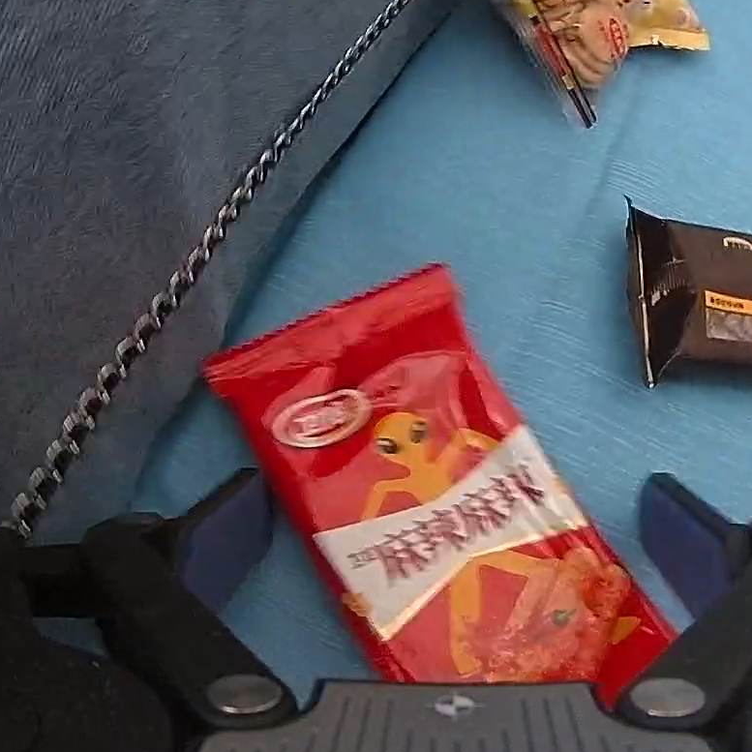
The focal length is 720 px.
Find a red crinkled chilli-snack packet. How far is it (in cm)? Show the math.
Position in the image: (463, 561)
Edges: (327, 583), (540, 449)
Size in pixels = √((540 − 327)² + (583 − 449)²) = 252 px
Physical size ≈ 5.5 cm
Distance from the camera = focal length × physical size / size in pixels = 720 × 5.5 / 252 = 15.7 cm
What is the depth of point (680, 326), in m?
0.181
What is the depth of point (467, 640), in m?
0.138
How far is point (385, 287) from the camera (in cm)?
17.5
